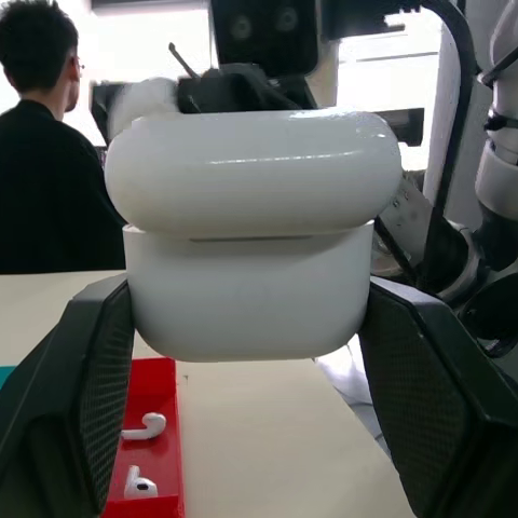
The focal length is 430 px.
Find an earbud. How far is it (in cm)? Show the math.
Position in the image: (154, 421)
Opposite edges: (131, 439), (163, 416)
Apparent span = √((163 − 131)² + (439 − 416)²) = 39 px
True span ≈ 2.8 cm
Depth = focal length × true span ÷ apparent span = 430 × 2.8 ÷ 39 = 30.9 cm
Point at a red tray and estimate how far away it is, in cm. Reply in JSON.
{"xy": [157, 455], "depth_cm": 29.0}
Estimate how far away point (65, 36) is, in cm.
90.8
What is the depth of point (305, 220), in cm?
7.4
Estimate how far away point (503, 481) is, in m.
0.057
